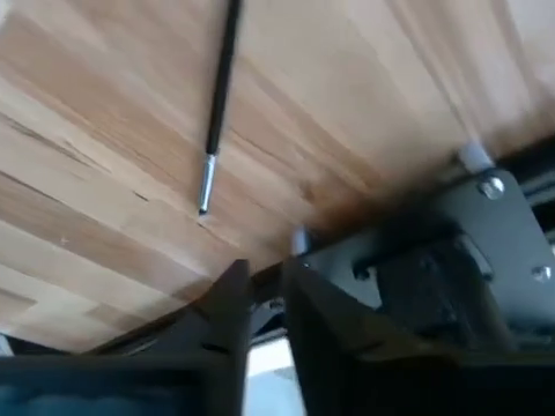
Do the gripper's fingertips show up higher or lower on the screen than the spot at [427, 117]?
Lower
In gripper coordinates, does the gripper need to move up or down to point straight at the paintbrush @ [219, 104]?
Up
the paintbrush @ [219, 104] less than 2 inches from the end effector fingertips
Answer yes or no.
No
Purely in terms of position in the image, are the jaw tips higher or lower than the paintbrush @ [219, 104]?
Lower
